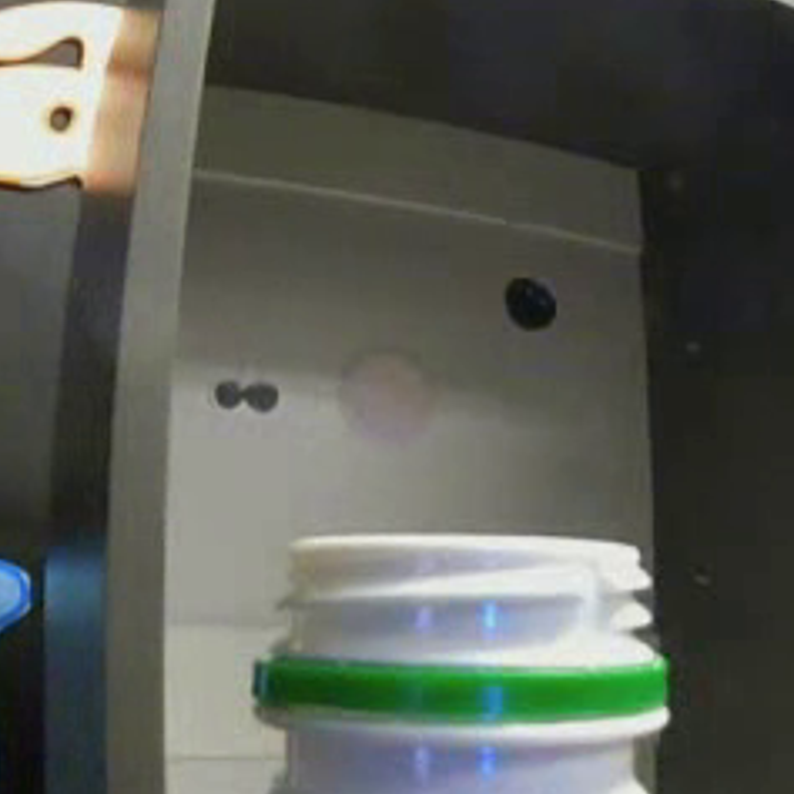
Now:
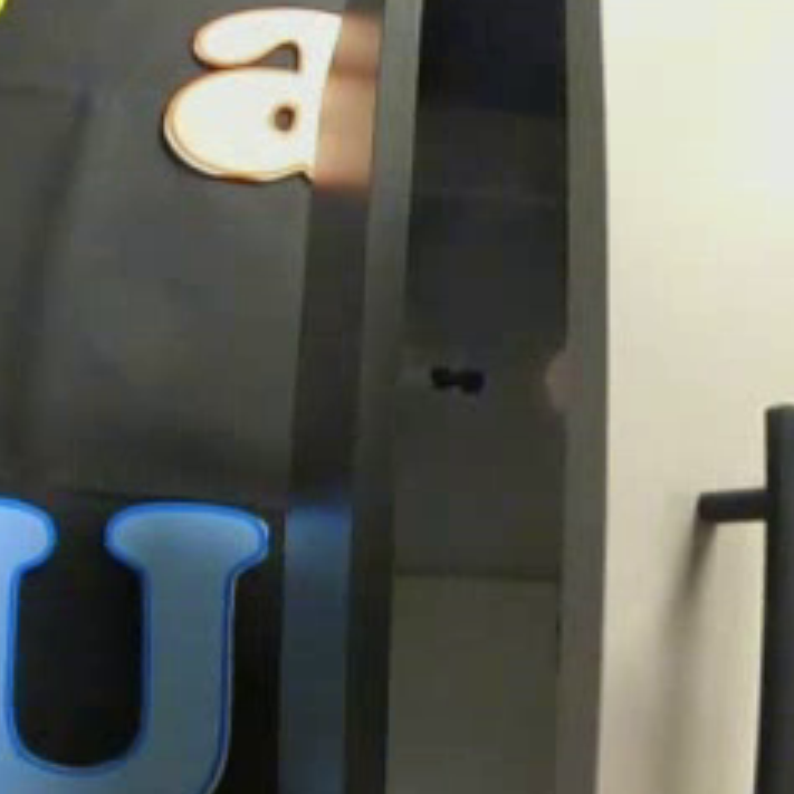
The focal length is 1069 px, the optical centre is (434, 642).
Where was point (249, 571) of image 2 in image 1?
[8, 628]
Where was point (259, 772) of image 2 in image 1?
out of view
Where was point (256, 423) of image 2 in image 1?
[9, 458]
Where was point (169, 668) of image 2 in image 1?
out of view
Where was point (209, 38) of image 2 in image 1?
out of view
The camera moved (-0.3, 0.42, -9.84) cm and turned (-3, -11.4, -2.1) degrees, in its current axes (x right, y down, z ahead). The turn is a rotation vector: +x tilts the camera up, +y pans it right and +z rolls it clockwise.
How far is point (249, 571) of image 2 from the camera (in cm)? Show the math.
Same point in image 1: (8, 628)
Lens distortion: too large to triangulate
Depth by eye ≈ 80.8 cm
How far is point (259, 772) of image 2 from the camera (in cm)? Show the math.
Same point in image 1: out of view, so can't triangulate
Depth by eye ≈ 81.0 cm
